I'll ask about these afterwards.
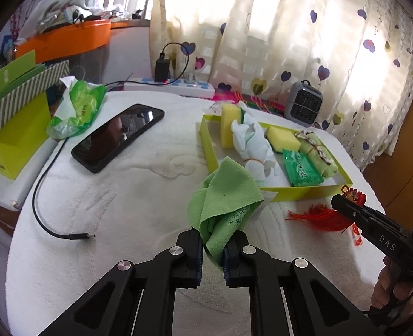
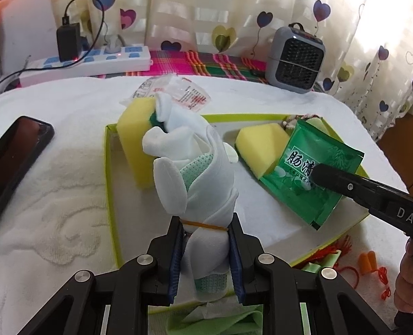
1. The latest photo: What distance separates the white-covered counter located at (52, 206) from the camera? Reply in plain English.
The camera is separated from the white-covered counter located at (52, 206) by 13.7 cm.
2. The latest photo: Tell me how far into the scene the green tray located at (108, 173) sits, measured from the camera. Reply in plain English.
The camera depth at the green tray located at (108, 173) is 14.3 cm.
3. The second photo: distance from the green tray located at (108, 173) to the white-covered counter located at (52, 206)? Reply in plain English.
Taking depth into account, the green tray located at (108, 173) and the white-covered counter located at (52, 206) are 6.4 cm apart.
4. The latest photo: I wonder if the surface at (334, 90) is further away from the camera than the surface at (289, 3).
Yes
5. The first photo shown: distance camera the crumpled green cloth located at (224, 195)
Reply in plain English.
From where the picture was taken, the crumpled green cloth located at (224, 195) is about 9.9 cm away.
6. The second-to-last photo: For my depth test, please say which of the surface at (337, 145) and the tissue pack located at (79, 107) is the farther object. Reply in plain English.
When the surface at (337, 145) and the tissue pack located at (79, 107) are compared by camera distance, the farther is the surface at (337, 145).
